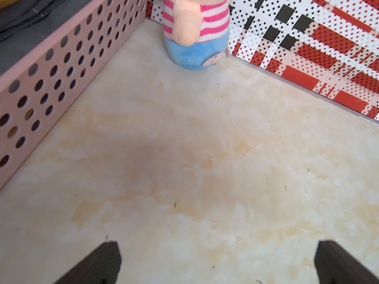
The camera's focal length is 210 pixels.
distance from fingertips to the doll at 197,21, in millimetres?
189

